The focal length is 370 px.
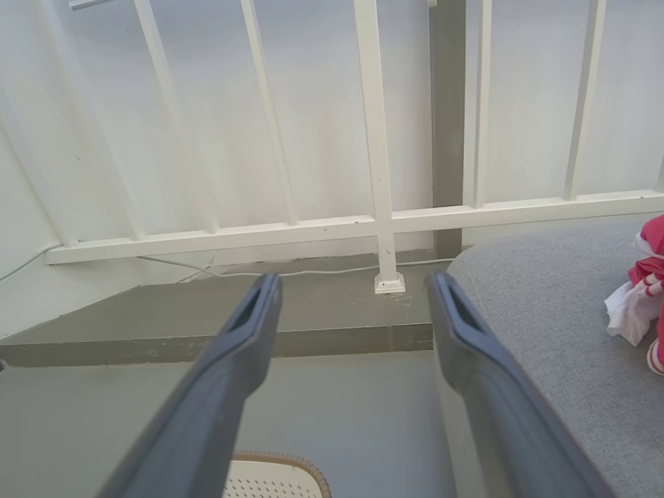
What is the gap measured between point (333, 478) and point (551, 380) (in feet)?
1.365

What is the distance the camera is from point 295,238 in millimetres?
821

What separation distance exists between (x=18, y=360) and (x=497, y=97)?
1362 millimetres

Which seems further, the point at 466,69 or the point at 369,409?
the point at 466,69

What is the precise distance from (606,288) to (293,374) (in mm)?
592

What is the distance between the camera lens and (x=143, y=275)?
1075 millimetres

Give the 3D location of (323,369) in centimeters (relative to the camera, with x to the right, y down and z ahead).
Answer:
(-1.7, 25.3, 76.1)

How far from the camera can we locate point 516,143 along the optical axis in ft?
2.974

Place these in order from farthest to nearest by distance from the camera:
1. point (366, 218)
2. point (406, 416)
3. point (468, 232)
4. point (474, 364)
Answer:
point (468, 232) → point (366, 218) → point (406, 416) → point (474, 364)

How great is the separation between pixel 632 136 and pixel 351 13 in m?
0.743

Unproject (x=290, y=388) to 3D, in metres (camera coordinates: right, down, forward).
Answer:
(-0.083, 0.283, 0.732)

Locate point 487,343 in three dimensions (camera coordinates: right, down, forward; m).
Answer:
(0.035, 0.021, 0.080)

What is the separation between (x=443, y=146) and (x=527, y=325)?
2.137 ft

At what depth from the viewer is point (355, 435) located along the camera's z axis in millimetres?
616

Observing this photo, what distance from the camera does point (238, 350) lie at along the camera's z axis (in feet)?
0.262

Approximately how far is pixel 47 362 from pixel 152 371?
30.2cm

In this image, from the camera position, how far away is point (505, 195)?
0.970 meters

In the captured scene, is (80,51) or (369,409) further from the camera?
(80,51)

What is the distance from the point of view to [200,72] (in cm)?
91.3

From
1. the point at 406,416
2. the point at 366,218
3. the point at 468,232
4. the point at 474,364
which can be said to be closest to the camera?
the point at 474,364

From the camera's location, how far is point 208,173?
1036 millimetres

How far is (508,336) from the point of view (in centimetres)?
33.2

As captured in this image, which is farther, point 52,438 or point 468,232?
point 468,232
